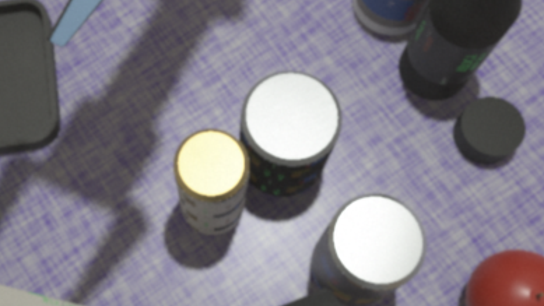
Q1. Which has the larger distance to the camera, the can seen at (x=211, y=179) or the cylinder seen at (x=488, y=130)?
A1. cylinder

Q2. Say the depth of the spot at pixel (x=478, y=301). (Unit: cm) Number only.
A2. 64.9

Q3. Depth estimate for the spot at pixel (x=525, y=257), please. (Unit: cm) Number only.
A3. 65.1

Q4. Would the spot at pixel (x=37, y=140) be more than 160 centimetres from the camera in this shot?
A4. No

